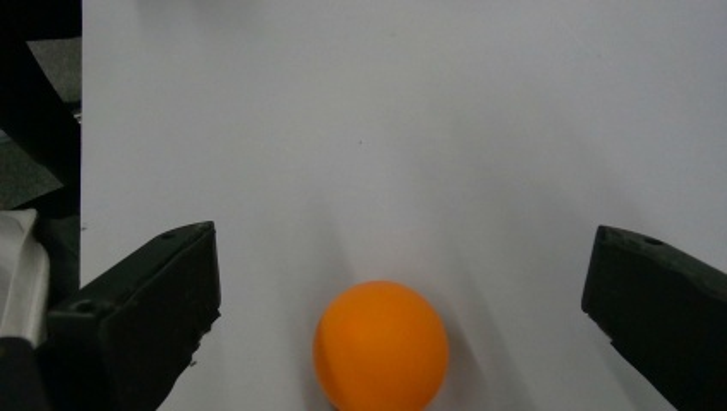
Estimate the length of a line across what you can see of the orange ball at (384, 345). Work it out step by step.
Actual span ≈ 3.7 cm
Edges: (314, 345), (446, 345)
Span in pixels = 446 - 314 = 132 px
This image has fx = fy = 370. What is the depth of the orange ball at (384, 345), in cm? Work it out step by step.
Depth = focal length · actual span / span in pixels = 370 · 3.7 / 132 = 10.4 cm
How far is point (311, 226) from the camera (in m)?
0.15
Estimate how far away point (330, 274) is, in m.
0.14
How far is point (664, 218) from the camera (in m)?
0.14
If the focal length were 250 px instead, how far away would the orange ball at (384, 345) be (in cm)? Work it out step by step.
Depth = focal length · actual span / span in pixels = 250 · 3.7 / 132 = 7.0 cm
